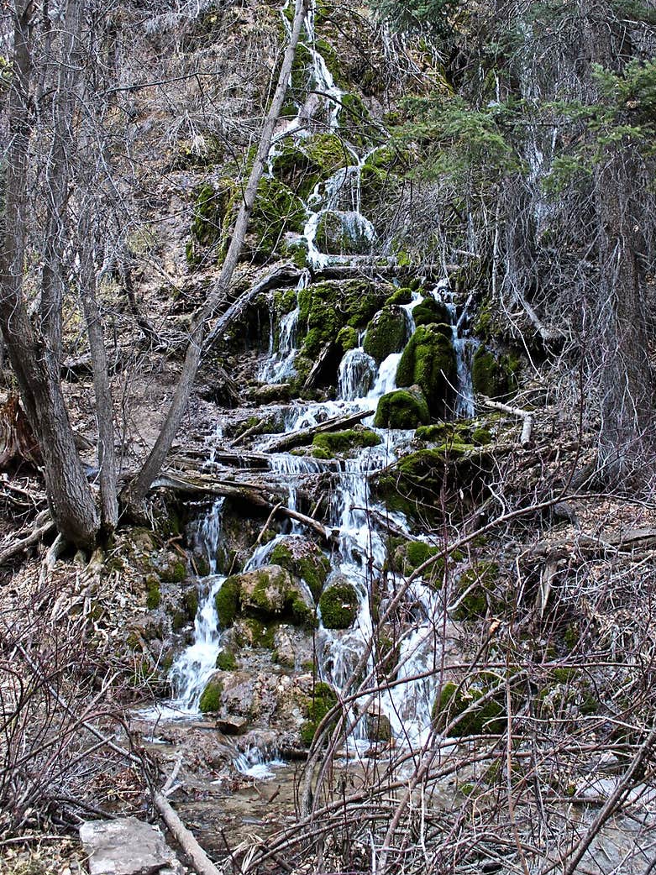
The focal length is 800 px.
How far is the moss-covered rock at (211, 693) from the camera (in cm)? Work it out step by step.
Opposite edges: (214, 676), (208, 714)
Physical size ≈ 32.8 cm
Apparent size = sqrt((214 - 208)^2 + (714 - 676)^2) = 38 px
Distance = focal length * physical size / apparent size = 800 * 32.8 / 38 = 690.5 cm
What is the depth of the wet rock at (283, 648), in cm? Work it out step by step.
Opposite edges: (288, 631), (282, 667)
Physical size ≈ 34.3 cm
Apparent size = sqrt((288 - 282)^2 + (667 - 631)^2) = 36 px
Distance = focal length * physical size / apparent size = 800 * 34.3 / 36 = 762.2 cm
